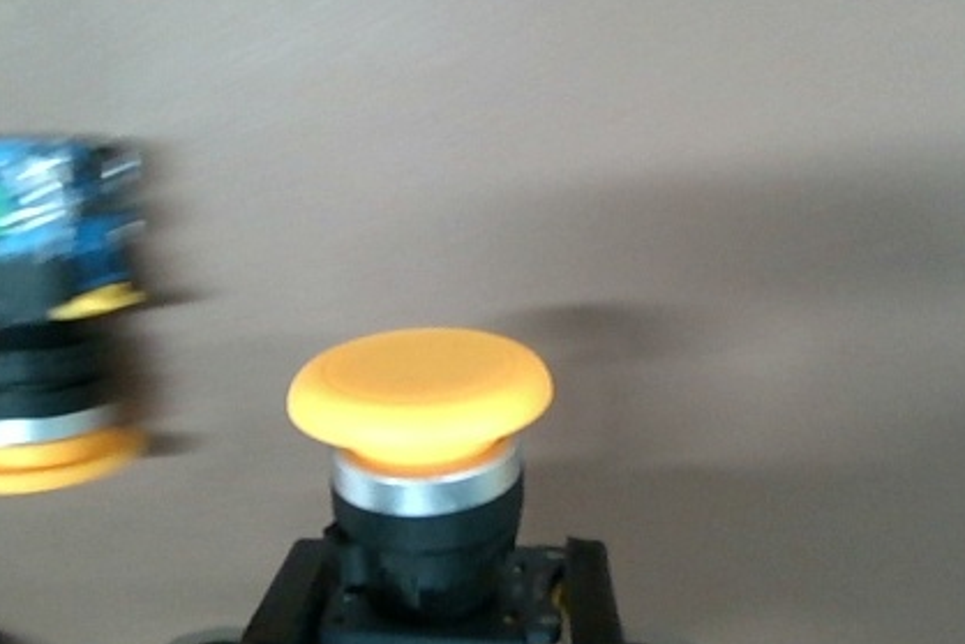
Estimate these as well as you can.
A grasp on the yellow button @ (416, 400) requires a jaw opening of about 4 cm.
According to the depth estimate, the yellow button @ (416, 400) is 12 cm from the camera.
